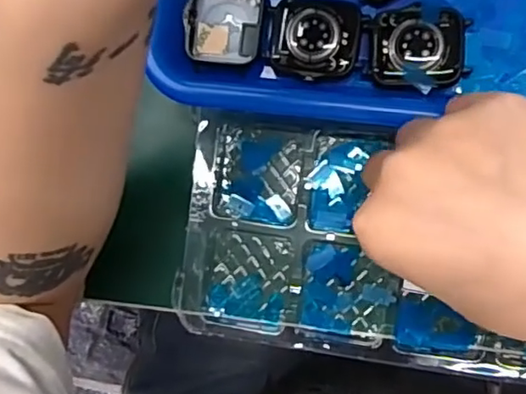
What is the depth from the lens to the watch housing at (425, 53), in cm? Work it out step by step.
Edge pixels: (369, 46), (465, 46)
Real size across the view ≈ 4.4 cm
Apparent size = 465 - 369 = 96 px
Focal length ≈ 600 px
Distance = focal length × real size / apparent size = 600 × 4.4 / 96 = 27.5 cm
